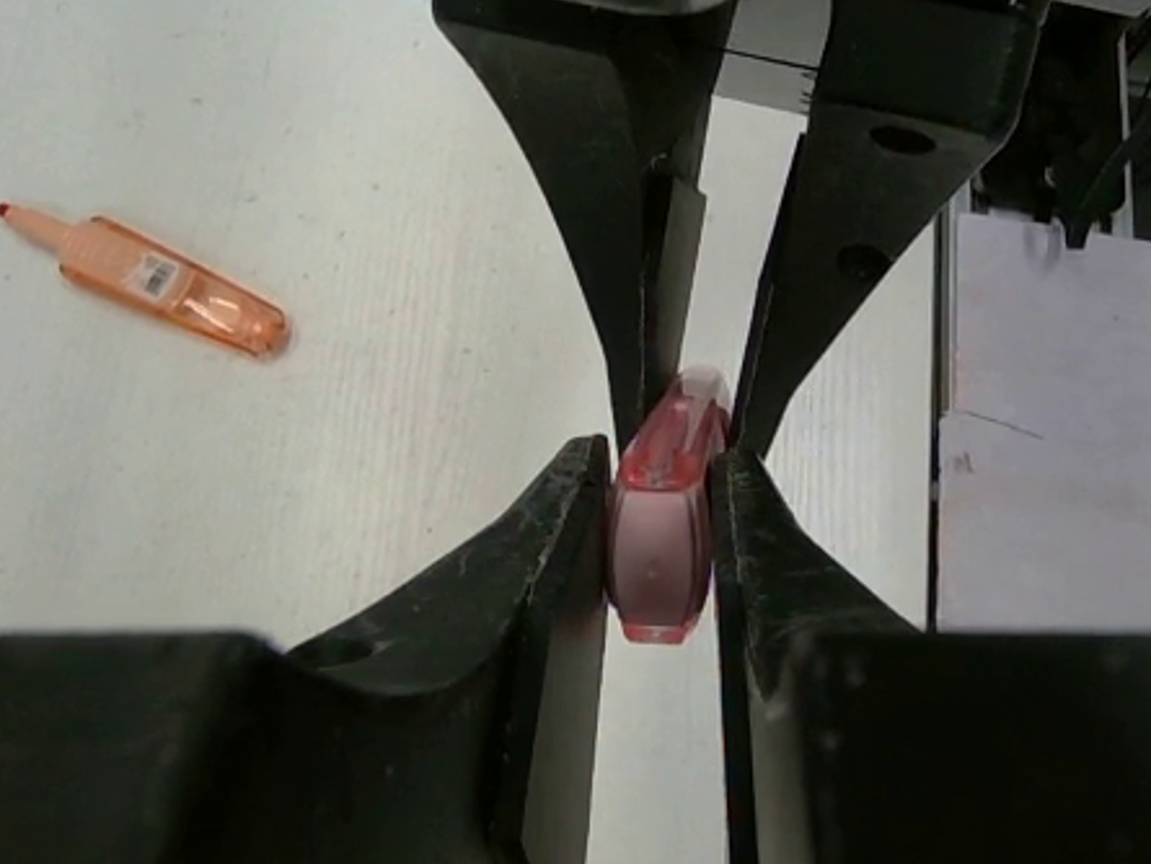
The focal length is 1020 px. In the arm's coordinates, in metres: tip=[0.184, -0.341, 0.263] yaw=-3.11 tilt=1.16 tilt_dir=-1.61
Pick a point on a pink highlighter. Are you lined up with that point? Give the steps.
Pink highlighter: pixel (660, 516)
Where the gripper would land if it went straight down: (665, 470)
Error right in the image ≈ -0.002 m
Error up in the image ≈ -0.008 m
Image right, in the arm's axes = (cos(yaw), sin(yaw)) = (cos(-3.11), sin(-3.11)) = (-1.000, -0.032)
Image up, in the arm's axes = (-sin(yaw), cos(yaw)) = (0.032, -1.000)
Move = error right × image right + error up × image up = -0.002 × (-1.000, -0.032) + (-0.008) × (0.032, -1.000) = (0.002, 0.008) m
Goal = tip + move = (0.184, -0.341) + (0.002, 0.008) = (0.186, -0.333) m
Distance to move = √(0.002² + 0.008²) = 0.008 m
Lined up (within 0.02 m)? 0.008 < 0.02, so yes
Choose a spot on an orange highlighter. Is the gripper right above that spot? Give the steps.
Orange highlighter: pixel (115, 262)
Where the gripper would land if it went straight down: (665, 470)
Error right in the image ≈ -0.180 m
Error up in the image ≈ 0.110 m
Image right, in the arm's axes = (cos(yaw), sin(yaw)) = (cos(-3.11), sin(-3.11)) = (-1.000, -0.032)
Image up, in the arm's axes = (-sin(yaw), cos(yaw)) = (0.032, -1.000)
Move = error right × image right + error up × image up = -0.180 × (-1.000, -0.032) + 0.110 × (0.032, -1.000) = (0.184, -0.104) m
Goal = tip + move = (0.184, -0.341) + (0.184, -0.104) = (0.368, -0.445) m
Distance to move = √(0.184² + (-0.104)²) = 0.211 m
Lined up (within 0.02 m)? 0.211 ≥ 0.02, so no
